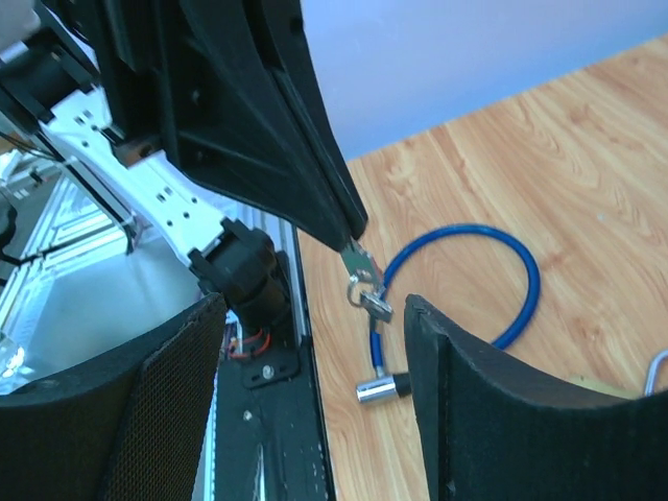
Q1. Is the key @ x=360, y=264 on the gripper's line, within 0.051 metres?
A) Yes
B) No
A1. A

